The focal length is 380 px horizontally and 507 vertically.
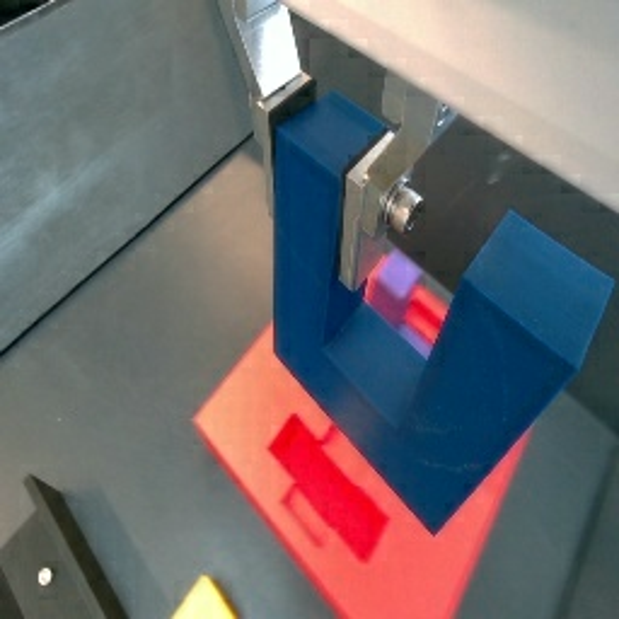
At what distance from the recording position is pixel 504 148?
35.9 cm

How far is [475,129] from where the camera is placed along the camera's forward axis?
0.369 m

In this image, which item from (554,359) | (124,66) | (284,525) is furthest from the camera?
(124,66)

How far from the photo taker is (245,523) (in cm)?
35.2

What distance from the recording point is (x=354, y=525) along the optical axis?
0.304 meters

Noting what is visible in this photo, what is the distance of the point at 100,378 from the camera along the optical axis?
408 mm

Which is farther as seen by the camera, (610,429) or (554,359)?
(610,429)

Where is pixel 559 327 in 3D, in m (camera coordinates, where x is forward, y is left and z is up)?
(0.091, -0.063, -0.003)

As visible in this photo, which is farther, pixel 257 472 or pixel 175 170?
pixel 175 170

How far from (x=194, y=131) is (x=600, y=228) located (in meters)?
0.472

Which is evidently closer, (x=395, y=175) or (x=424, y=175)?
(x=395, y=175)

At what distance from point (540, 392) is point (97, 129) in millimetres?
511

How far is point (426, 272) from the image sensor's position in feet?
1.564

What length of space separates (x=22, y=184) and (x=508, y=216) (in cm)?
49.3

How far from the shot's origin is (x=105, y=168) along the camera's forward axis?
1.514 feet

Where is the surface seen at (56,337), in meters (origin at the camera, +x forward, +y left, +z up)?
(0.427, 0.281, -0.024)

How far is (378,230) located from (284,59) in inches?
2.11

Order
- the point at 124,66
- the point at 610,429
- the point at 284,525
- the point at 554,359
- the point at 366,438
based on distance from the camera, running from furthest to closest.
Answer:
the point at 124,66 → the point at 610,429 → the point at 284,525 → the point at 366,438 → the point at 554,359

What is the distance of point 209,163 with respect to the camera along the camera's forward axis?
1.745 feet

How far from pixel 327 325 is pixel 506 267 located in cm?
7.4

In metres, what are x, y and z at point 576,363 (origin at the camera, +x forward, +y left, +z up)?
(0.086, -0.063, -0.010)

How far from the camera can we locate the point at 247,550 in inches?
13.48

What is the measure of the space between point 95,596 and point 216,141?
428 millimetres
